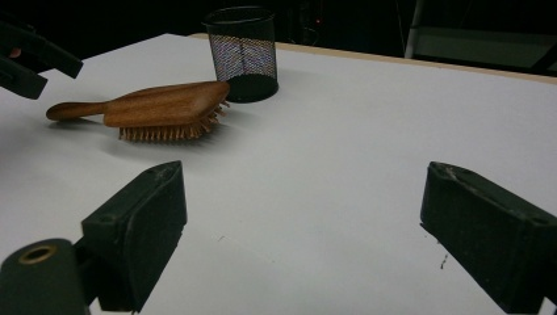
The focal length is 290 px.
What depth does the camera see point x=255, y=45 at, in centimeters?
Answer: 32.7 cm.
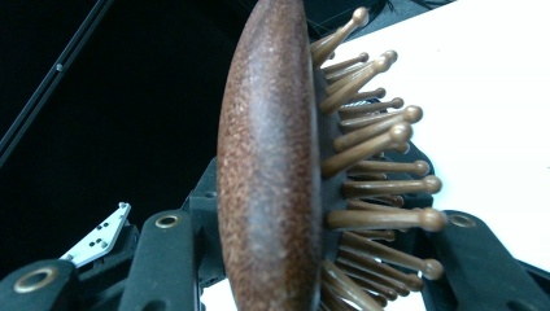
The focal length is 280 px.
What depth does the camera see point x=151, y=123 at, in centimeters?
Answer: 123.5 cm.
